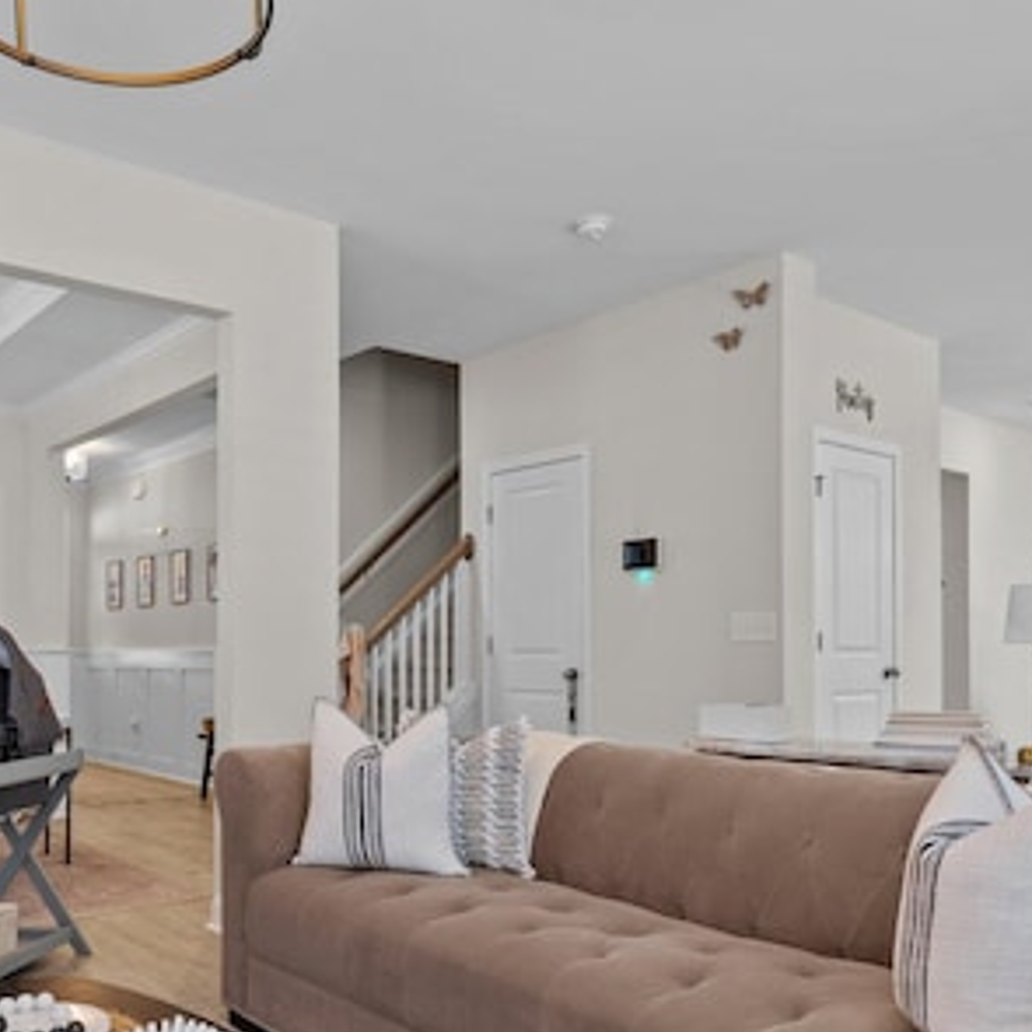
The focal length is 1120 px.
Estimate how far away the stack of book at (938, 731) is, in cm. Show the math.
Opposite edges: (880, 729), (988, 730)
Physical size ≈ 32.9 cm
Size in the image = sqrt((988 - 880)^2 + (730 - 729)^2) = 108 px
Distance from the camera = focal length * physical size / size in the image = 1120 * 32.9 / 108 = 341.2 cm
